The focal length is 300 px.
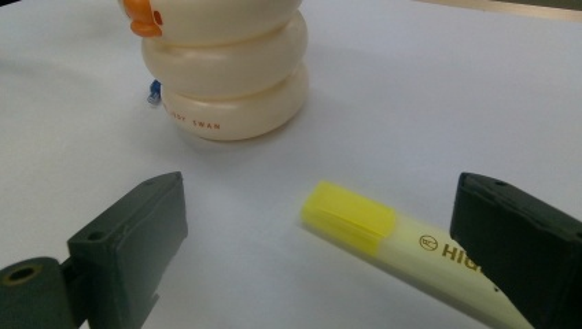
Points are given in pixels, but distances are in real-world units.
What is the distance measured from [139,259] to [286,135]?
143 millimetres

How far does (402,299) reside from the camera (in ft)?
0.41

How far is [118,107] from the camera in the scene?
234 mm

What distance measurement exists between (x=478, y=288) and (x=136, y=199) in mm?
124

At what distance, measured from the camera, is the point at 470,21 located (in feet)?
0.99

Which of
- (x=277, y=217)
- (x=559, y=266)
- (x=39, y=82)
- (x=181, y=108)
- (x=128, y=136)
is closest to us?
(x=559, y=266)

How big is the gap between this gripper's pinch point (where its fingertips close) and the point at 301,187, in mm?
56

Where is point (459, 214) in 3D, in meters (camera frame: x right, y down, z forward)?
(0.049, 0.014, 0.086)

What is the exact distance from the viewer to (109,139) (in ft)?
0.68

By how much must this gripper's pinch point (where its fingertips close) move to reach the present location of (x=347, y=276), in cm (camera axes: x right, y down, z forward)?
(1.7, 4.1, 1.9)

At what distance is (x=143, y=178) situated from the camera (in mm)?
178

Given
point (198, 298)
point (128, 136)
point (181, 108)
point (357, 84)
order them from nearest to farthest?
point (198, 298) < point (181, 108) < point (128, 136) < point (357, 84)

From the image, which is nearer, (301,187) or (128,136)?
(301,187)

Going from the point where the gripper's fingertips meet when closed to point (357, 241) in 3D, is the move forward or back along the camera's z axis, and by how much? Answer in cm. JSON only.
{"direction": "forward", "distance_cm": 2.1}

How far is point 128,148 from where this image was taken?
199 mm

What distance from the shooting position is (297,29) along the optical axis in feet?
0.56

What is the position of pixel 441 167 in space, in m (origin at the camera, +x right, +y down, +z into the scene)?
(0.088, 0.002, 0.171)

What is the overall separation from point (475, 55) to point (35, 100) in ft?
1.24

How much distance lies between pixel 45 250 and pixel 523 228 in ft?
0.65

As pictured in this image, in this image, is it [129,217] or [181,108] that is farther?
[181,108]

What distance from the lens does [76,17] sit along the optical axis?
1.239 feet

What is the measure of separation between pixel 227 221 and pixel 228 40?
0.301ft

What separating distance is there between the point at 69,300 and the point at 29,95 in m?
0.28

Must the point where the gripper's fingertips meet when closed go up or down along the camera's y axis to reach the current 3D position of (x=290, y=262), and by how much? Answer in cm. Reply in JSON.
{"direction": "down", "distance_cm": 3.7}

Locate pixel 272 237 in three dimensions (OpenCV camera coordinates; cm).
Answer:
(-0.9, 3.6, 14.7)

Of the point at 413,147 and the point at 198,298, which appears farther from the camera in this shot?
the point at 413,147

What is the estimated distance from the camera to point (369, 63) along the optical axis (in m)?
0.26
